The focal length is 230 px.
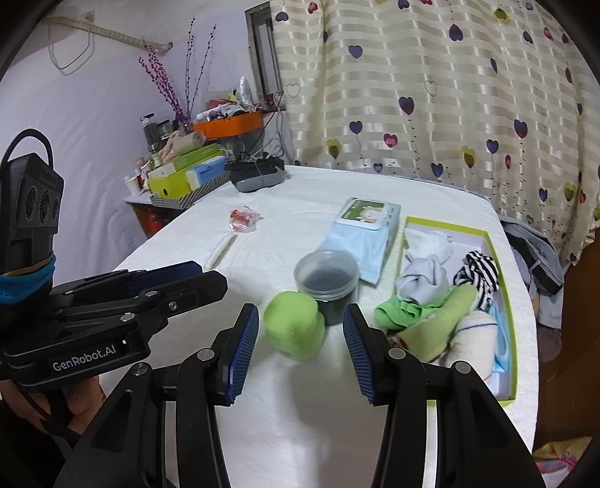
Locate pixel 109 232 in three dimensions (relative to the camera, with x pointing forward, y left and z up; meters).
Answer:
(0.921, 1.007, 0.099)

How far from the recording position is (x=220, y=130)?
0.790 metres

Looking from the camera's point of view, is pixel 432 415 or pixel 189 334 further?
pixel 189 334

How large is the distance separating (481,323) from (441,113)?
66.2cm

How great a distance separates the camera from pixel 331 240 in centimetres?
28.8

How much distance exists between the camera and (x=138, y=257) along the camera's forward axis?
42.7cm

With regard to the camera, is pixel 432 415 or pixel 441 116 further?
pixel 441 116

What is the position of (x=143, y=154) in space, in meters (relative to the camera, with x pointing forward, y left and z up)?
(0.972, 0.849, 0.531)

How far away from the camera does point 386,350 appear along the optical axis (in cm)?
8.0

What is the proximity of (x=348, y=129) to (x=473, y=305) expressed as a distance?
0.677 meters

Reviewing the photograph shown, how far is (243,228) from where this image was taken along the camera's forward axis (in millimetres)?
432

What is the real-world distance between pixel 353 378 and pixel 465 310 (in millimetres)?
128

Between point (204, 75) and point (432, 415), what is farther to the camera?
point (204, 75)

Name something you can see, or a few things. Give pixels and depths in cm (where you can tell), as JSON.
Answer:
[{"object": "lime-green box", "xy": [502, 285]}, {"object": "pale-blue wipes pack", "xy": [361, 240], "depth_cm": 27.7}, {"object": "lime-green jar", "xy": [294, 330], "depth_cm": 19.2}, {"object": "black-and-white striped sock", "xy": [477, 268]}, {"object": "seemingly dark-filled clear tub", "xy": [326, 280]}]

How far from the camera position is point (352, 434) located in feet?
0.499

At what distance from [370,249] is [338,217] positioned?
0.064 meters

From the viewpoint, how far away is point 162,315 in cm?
10.0

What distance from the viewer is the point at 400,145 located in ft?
2.181
